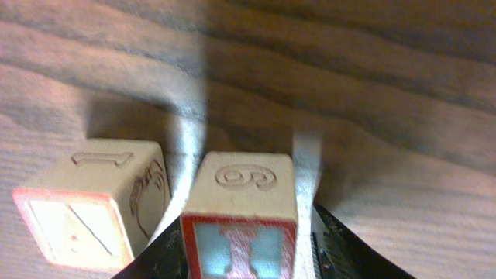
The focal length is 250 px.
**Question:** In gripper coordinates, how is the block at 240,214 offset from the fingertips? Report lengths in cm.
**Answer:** 0.1 cm to the left, 2.8 cm up and 2.3 cm back

